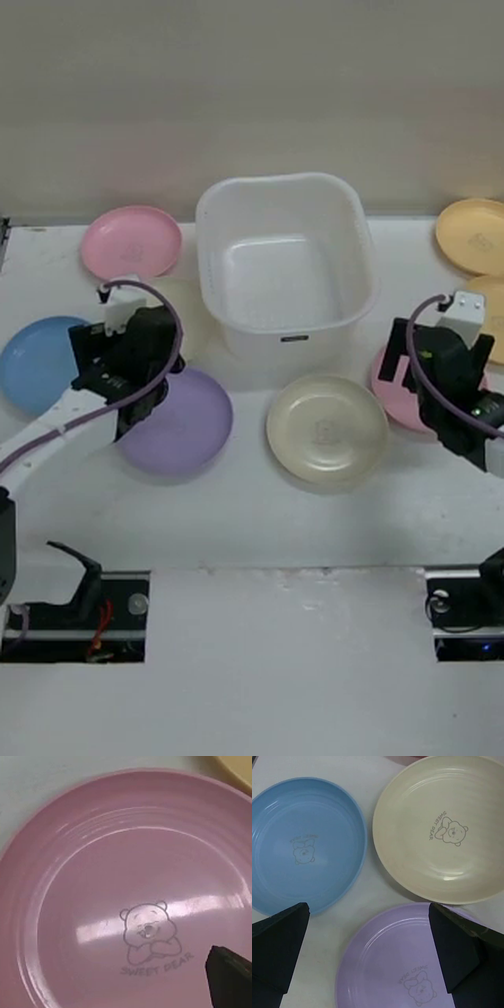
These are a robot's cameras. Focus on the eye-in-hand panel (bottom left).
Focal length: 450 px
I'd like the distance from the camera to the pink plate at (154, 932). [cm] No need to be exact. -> 28
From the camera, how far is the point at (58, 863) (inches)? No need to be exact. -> 11
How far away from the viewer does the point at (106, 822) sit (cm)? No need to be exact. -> 30
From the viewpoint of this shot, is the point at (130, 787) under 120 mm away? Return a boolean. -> False
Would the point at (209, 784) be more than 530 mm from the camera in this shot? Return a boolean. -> False
